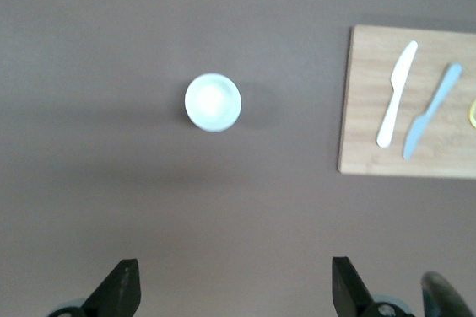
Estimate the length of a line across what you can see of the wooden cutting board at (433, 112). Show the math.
Actual size ≈ 23.8 cm
Edges: (431, 176), (437, 31)
Size in pixels = sqrt((437 - 431)^2 + (176 - 31)^2) = 145 px
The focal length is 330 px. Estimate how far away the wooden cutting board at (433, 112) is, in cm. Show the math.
Distance = focal length * actual size / size in pixels = 330 * 23.8 / 145 = 54.2 cm
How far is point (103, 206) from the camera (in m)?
0.54
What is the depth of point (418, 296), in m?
0.61
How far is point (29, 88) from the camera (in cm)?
50.0
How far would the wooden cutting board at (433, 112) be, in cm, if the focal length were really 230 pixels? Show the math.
Distance = focal length * actual size / size in pixels = 230 * 23.8 / 145 = 37.8 cm
